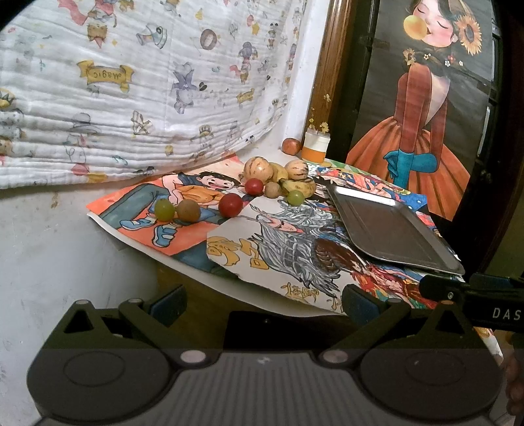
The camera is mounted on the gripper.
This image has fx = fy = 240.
the metal tray camera depth: 38.8 cm
less depth (the red tomato near (230, 204) vs the quilted cloth): the quilted cloth
width (the red tomato near (230, 204)): 3.0 cm
distance the red tomato near (230, 204) to the green grape near (164, 210): 7.9 cm
